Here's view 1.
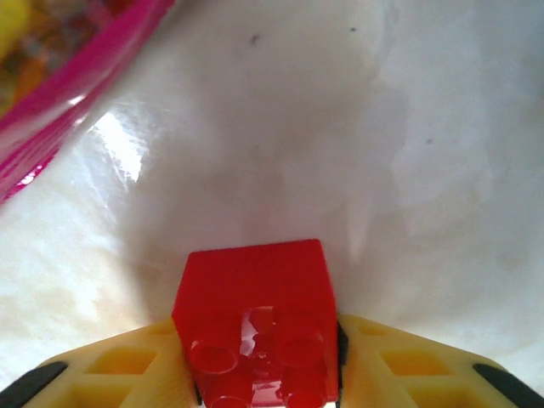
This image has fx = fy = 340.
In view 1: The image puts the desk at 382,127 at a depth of 6.6 centimetres.
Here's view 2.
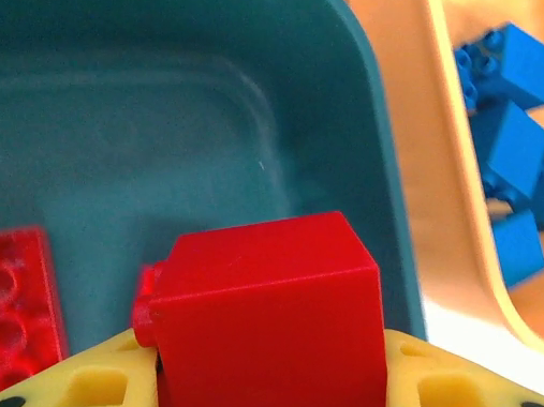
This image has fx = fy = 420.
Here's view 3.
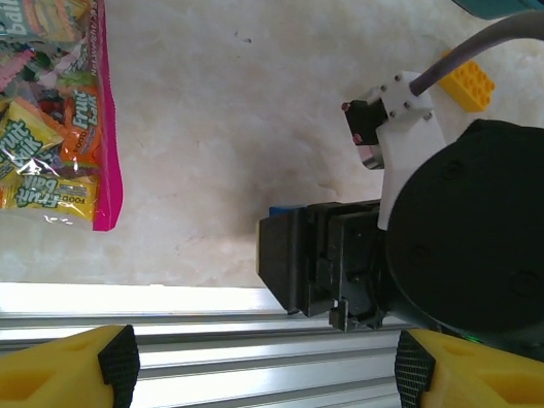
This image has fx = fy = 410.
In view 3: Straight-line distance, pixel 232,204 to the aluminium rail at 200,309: 7.7 centimetres.
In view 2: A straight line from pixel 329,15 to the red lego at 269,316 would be 11.0 centimetres long.
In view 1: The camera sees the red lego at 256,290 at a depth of 6.8 centimetres.
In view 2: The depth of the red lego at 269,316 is 6.8 centimetres.
